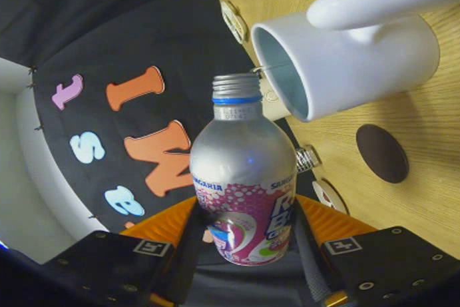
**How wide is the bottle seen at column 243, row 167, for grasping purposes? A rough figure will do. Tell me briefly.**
About 5 centimeters.

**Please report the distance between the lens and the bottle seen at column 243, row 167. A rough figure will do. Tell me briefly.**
Depth: 10 centimeters.

